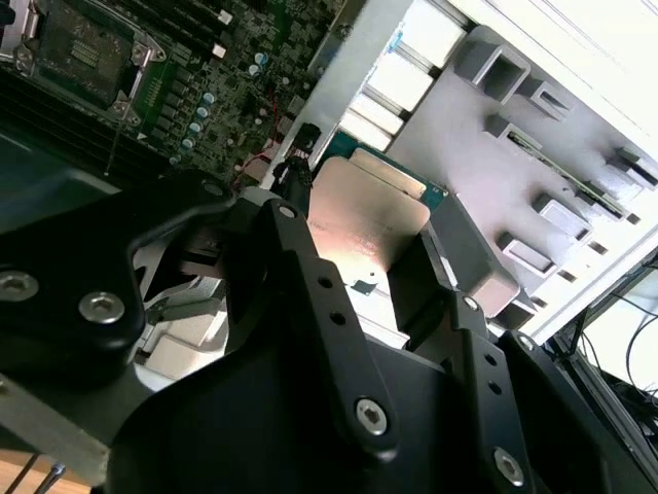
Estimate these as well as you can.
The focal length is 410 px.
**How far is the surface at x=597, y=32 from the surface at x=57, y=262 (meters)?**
0.381

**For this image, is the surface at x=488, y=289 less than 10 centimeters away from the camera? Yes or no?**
no

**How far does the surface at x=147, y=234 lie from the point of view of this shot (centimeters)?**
8.5

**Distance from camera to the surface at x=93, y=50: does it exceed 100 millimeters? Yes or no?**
yes

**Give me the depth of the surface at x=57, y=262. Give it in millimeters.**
68

